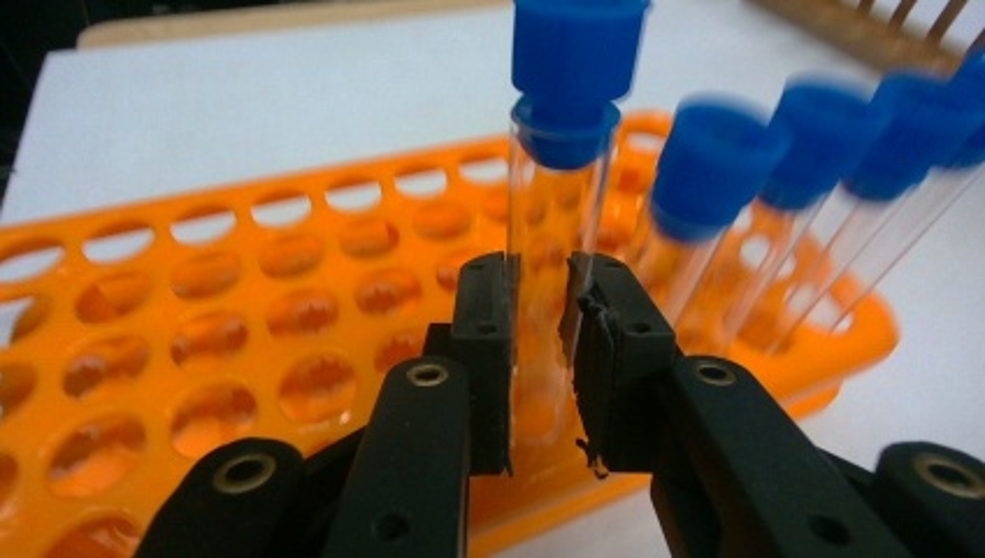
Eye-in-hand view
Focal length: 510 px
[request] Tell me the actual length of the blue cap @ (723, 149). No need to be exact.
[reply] The estimate for the length of the blue cap @ (723, 149) is 0.02 m.
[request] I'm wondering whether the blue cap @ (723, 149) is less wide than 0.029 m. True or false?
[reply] true
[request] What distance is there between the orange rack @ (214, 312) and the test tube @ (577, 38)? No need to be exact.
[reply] The distance from the orange rack @ (214, 312) to the test tube @ (577, 38) is 0.12 m.
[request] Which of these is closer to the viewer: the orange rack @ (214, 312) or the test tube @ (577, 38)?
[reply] When the orange rack @ (214, 312) and the test tube @ (577, 38) are compared by distance to the camera, the closer is the test tube.
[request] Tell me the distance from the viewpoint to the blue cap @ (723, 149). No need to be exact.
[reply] The image puts the blue cap @ (723, 149) at a depth of 0.07 m.
